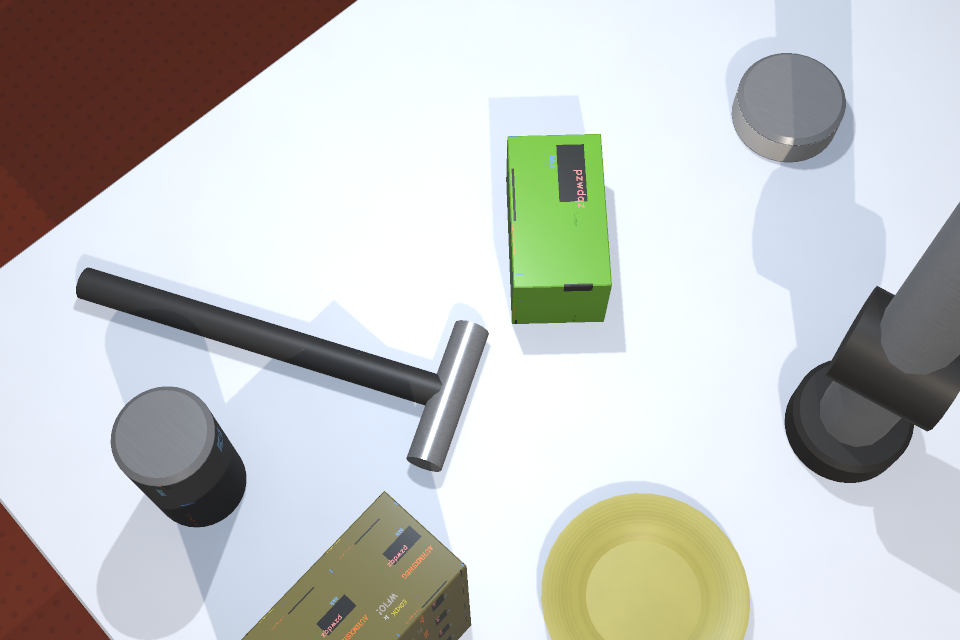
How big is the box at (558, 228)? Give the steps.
Real span ≈ 13.9 cm
Edge pixels: (555, 135), (562, 322)
Span in pixels = √((562 − 555)² + (322 − 135)²) = 187 px
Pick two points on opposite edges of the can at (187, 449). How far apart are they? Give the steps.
Real span ≈ 6.4 cm
Edge pixels: (144, 493), (216, 421)
Span in pixels = √((216 − 144)² + (493 − 421)²) = 102 px
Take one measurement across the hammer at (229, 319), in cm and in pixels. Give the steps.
Real span ≈ 30.6 cm
Edge pixels: (84, 269), (465, 401)
Span in pixels = √((465 − 84)² + (401 − 269)²) = 403 px
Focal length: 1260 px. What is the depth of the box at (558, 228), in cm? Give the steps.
Distance from the camera = focal length × real span ÷ span in pixels = 1260 × 13.9 ÷ 187 = 93.7 cm
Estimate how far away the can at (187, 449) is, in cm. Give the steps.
Distance from the camera = focal length × real span ÷ span in pixels = 1260 × 6.4 ÷ 102 = 79.1 cm
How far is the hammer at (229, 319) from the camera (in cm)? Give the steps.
Distance from the camera = focal length × real span ÷ span in pixels = 1260 × 30.6 ÷ 403 = 95.7 cm
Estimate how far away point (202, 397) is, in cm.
93.3
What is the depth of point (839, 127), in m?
1.017
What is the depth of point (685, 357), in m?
0.942
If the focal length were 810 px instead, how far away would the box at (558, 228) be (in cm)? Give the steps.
Distance from the camera = focal length × real span ÷ span in pixels = 810 × 13.9 ÷ 187 = 60.2 cm
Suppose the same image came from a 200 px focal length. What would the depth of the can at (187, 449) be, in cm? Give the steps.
Distance from the camera = focal length × real span ÷ span in pixels = 200 × 6.4 ÷ 102 = 12.5 cm
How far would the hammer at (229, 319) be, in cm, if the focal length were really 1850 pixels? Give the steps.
Distance from the camera = focal length × real span ÷ span in pixels = 1850 × 30.6 ÷ 403 = 140.5 cm
